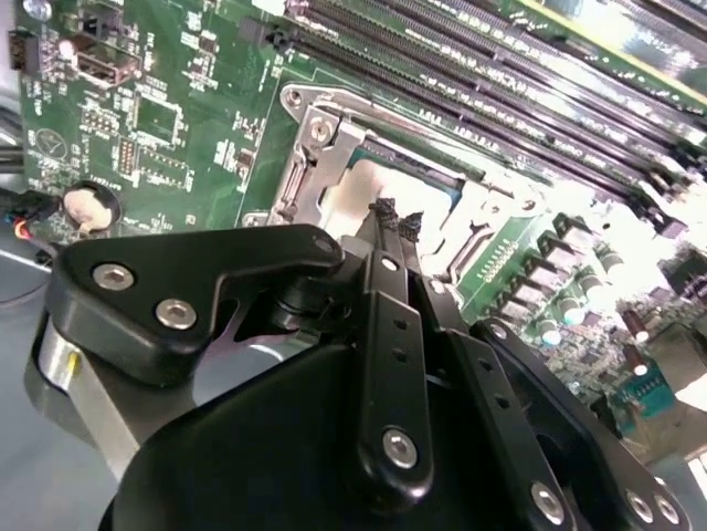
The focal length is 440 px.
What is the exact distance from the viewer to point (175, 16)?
0.140 metres

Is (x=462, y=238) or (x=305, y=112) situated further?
(x=462, y=238)

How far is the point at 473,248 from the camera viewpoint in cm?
17.4

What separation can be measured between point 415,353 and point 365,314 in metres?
0.014

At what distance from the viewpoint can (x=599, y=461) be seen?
0.084 m

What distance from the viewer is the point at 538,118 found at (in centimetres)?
14.4

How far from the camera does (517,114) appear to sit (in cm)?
14.4

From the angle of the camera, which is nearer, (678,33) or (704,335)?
(678,33)

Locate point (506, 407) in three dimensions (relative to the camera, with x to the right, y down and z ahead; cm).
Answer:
(2.9, 2.7, 8.2)

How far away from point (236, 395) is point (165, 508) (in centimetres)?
2.0

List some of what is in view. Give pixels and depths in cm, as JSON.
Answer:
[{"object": "cpu cover", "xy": [320, 133], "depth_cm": 15.2}]

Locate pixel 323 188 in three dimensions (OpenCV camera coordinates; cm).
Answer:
(-1.1, -2.8, 16.3)

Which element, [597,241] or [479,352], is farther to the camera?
[597,241]

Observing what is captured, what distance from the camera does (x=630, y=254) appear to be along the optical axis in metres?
0.173

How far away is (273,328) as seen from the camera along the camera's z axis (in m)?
0.107

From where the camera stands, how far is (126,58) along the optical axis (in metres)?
0.148

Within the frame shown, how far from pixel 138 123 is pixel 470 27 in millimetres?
121

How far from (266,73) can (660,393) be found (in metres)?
0.221
